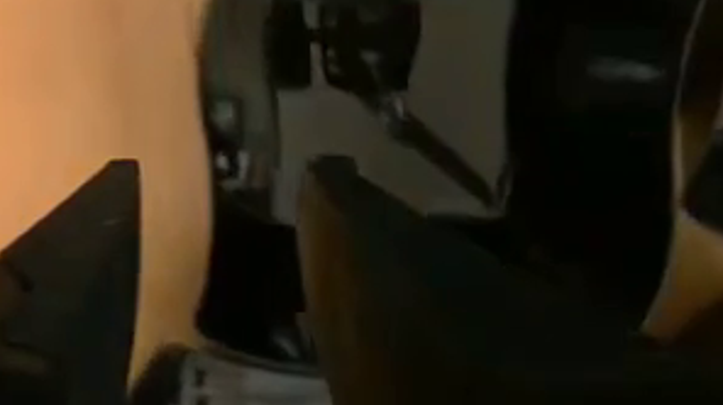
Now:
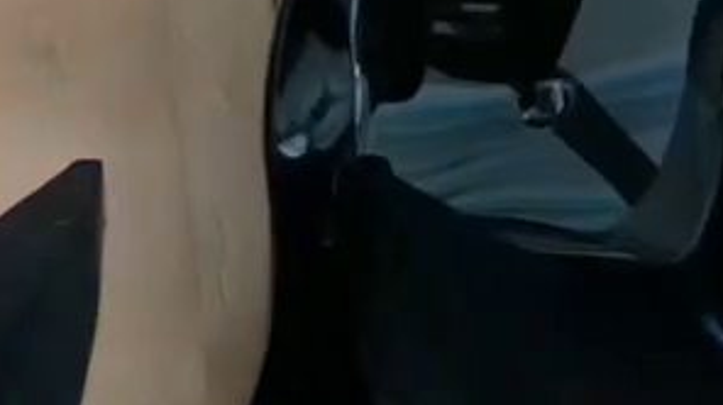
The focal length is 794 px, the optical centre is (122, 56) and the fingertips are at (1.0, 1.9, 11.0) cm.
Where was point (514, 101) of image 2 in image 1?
[364, 108]
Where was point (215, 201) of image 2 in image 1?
[159, 162]
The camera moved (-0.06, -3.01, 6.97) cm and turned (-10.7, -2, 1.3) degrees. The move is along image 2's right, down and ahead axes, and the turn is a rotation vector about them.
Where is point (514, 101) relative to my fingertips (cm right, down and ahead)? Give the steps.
Same point in image 1: (364, 108)
Lens distortion: small
With the camera's turn undone = (364, 108) rotated by (10.7, 2, -1.3) degrees = (396, -47)
Parallax in y = -47 - 101 = -148 px
Pixels from centre = -47 - 56 = -103 px
Depth = (focal length × move down - pixels from centre × move ahead) / parallax = (794 × (-3.01) - (-103) × 6.97) / (-148) = (-2389.94 - (-717.91)) / (-148) = -1672.03 / (-148) = 11.3 cm
Right of the camera = (x - centre x) × depth / focal length = (514 - 122) × 11.3 / 794 = 5.6 cm
Down from the camera = (y - centre y) × depth / focal length = (101 - 56) × 11.3 / 794 = 0.6 cm
From the fingertips = (right, down, depth) - fingertips = (5.6, 0.6, 11.3) - (1.0, 1.9, 11.0) = (4.6, -1.3, 0.3) cm
Between the fingers? maybe
